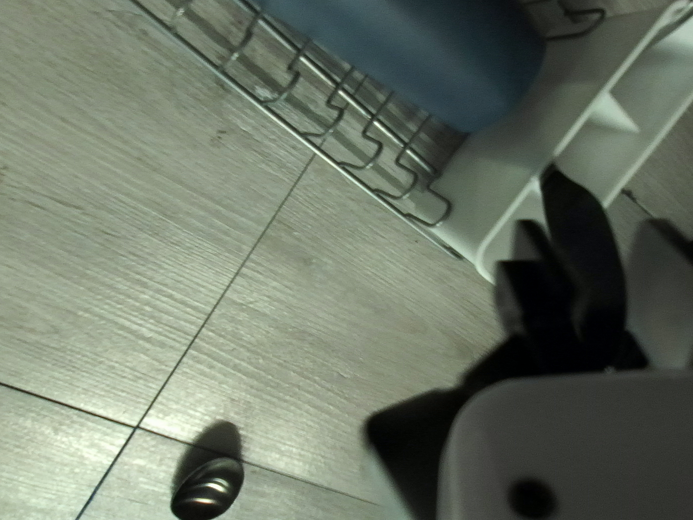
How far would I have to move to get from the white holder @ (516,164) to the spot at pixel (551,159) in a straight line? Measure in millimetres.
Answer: 22 millimeters
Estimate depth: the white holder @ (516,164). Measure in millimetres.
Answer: 247 millimeters
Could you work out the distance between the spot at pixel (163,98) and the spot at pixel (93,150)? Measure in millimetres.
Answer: 44 millimeters
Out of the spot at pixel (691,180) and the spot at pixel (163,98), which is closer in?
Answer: the spot at pixel (163,98)
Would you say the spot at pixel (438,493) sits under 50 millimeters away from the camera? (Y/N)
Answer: N
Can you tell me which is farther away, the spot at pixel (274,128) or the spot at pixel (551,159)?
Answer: the spot at pixel (274,128)
